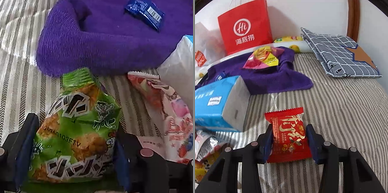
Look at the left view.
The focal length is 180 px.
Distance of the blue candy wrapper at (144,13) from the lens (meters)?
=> 0.205 meters
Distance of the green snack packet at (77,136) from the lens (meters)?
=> 0.088 meters
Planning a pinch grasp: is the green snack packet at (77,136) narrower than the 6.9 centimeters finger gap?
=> Yes
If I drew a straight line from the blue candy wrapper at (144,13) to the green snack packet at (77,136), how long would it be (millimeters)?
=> 185 millimeters
